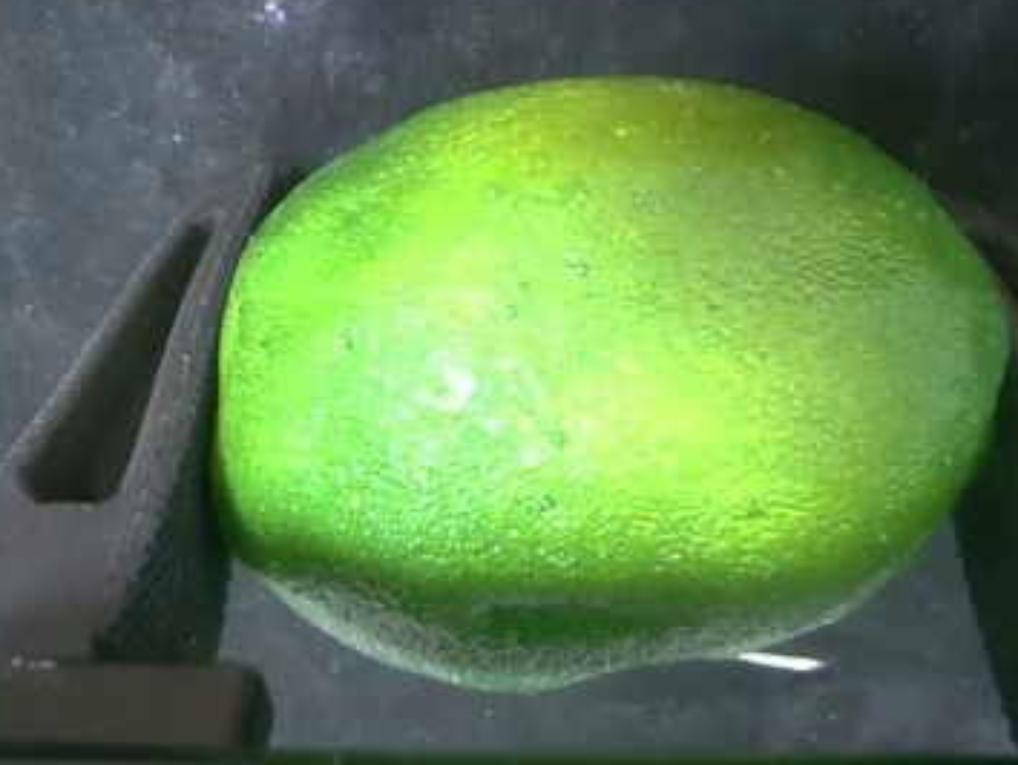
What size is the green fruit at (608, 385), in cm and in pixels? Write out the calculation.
True span ≈ 7.3 cm
Edges: (219, 385), (999, 385)
Span in pixels = 999 - 219 = 780 px
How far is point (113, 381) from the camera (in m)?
0.09
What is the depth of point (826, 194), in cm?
8.2
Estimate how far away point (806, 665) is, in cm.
16.5
